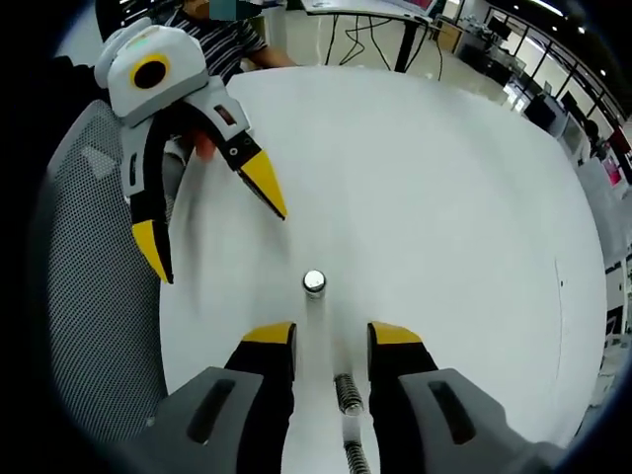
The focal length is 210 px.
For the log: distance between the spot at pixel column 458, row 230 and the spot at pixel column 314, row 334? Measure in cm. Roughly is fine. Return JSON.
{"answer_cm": 19}
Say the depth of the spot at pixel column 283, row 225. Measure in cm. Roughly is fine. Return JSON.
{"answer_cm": 20}
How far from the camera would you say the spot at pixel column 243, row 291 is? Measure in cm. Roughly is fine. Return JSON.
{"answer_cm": 17}
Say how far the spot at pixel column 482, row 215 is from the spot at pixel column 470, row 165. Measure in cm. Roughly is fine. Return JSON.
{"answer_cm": 9}
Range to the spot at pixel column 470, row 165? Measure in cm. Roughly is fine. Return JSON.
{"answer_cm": 24}
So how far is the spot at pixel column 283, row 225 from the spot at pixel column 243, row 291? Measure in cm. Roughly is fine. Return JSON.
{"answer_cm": 7}
